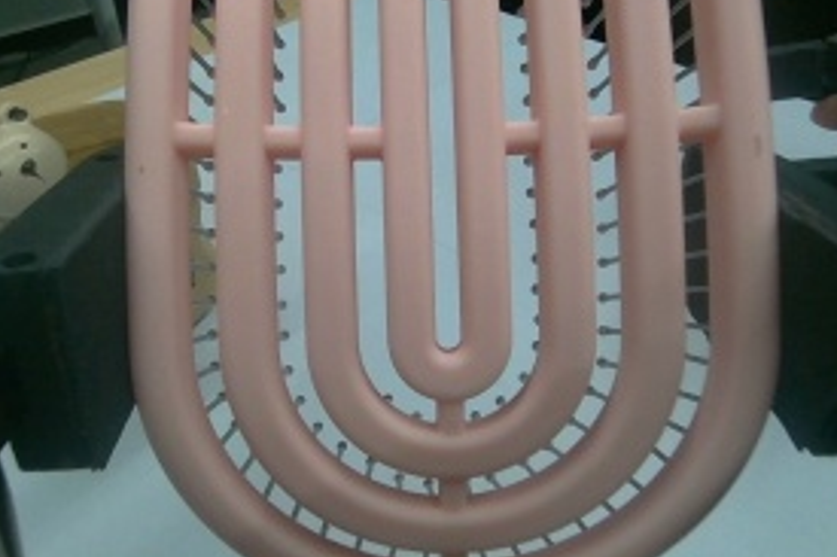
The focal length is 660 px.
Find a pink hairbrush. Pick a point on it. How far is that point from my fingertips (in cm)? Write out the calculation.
Where the fingertips would meet: pixel (426, 191), depth ≈ 10.8 cm
Pink hairbrush: pixel (555, 491), depth ≈ 7.3 cm
Forward = object depth - fingertip depth = 7.3 - 10.8 = -3.5 cm
Right of the fingertips ≈ 1.3 cm
Down from the fingertips ≈ 3.5 cm
Distance = sqrt(forward^2 + right^2 + down^2) = sqrt((-3.5)^2 + 1.3^2 + 3.5^2) = 5.1 cm
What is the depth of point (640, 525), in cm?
7.4
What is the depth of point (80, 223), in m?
0.068
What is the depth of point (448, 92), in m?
0.442
